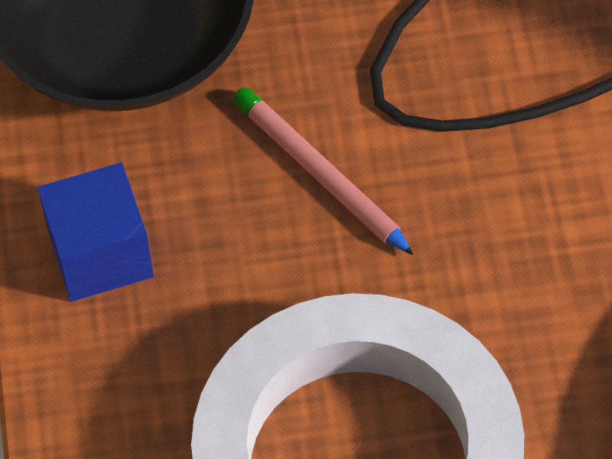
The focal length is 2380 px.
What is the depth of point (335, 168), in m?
0.892
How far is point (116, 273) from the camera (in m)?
0.867
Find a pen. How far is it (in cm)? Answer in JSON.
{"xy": [320, 169], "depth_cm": 89.1}
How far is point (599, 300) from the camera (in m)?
0.869
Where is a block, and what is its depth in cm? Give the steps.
Location: (96, 231)
Opposite edges: (79, 174), (114, 289)
Span in the image = √((114 − 79)² + (289 − 174)²) = 120 px
True span ≈ 4.5 cm
Depth = focal length × true span / span in the image = 2380 × 4.5 / 120 = 89.2 cm
